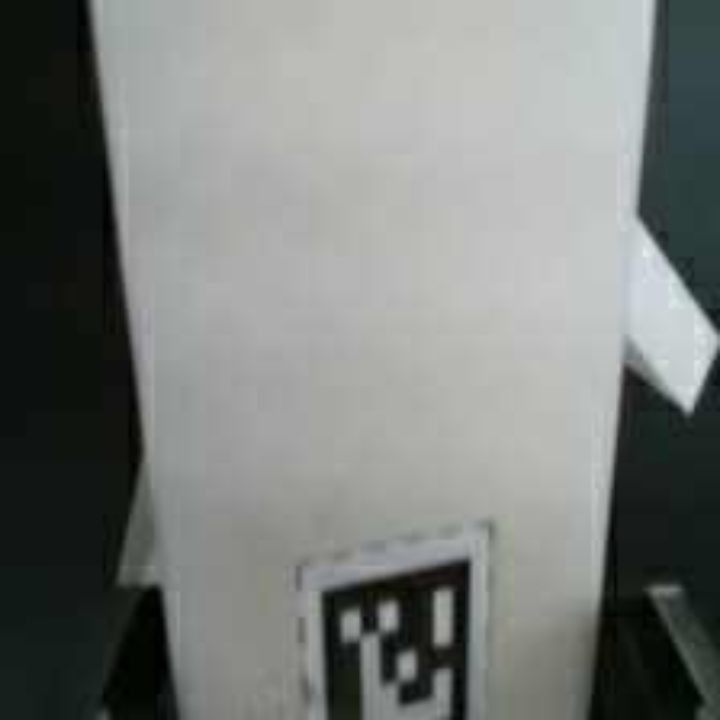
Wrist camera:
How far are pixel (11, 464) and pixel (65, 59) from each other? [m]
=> 0.102 m
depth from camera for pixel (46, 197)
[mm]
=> 209 mm
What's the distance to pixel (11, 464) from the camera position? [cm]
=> 22.3 cm
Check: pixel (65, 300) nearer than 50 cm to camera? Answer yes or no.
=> Yes
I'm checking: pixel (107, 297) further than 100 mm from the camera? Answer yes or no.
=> Yes
